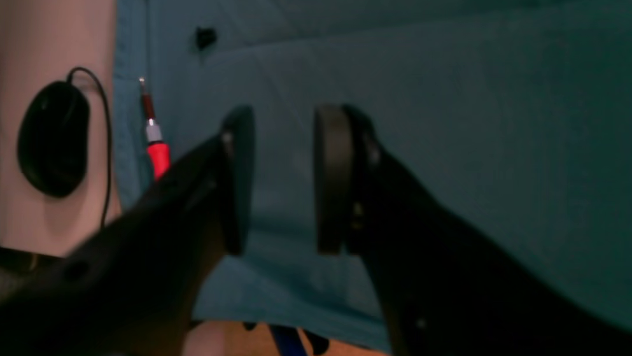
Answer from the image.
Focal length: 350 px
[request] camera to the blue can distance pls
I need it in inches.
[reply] Not in view.
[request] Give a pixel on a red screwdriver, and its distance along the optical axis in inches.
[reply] (156,145), 10.1 inches
